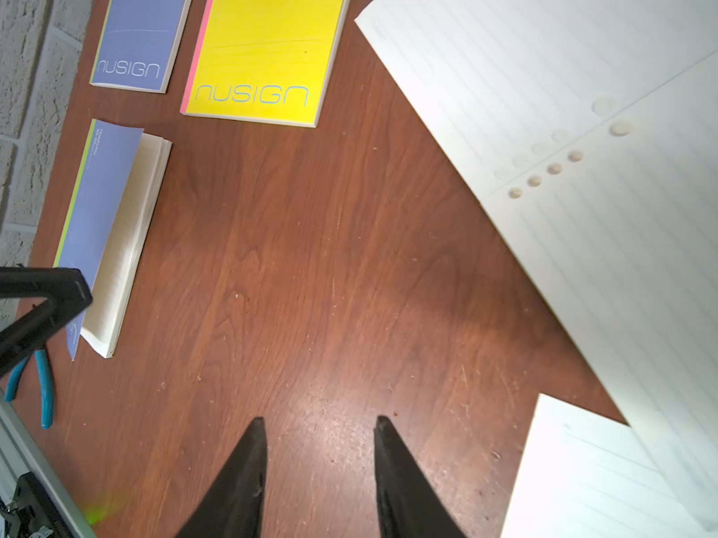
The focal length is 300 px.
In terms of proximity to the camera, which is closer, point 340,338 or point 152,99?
point 340,338

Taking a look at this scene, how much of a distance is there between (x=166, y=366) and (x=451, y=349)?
0.235 metres

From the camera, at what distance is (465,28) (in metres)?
0.180

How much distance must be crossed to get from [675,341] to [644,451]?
0.045 m

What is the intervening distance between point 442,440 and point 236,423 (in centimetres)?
14.5

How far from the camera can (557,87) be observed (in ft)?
0.535

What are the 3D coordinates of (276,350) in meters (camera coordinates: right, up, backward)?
(-0.060, -0.054, -0.210)

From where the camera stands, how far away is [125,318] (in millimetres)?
274

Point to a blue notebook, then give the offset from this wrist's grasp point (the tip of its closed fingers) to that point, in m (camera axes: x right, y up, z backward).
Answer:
(106, 223), offset (-0.244, 0.093, -0.182)

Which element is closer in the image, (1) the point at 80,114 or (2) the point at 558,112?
(2) the point at 558,112

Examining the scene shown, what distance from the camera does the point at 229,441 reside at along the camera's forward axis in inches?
8.59

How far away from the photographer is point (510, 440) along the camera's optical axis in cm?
15.9

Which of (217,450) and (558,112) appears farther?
(217,450)

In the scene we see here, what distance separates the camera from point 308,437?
0.196 metres

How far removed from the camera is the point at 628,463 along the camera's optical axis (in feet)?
0.472

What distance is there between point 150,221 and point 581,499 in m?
0.354

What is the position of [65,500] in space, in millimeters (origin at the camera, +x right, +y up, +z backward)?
(-307, -227, -285)

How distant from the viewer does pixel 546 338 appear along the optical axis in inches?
6.19
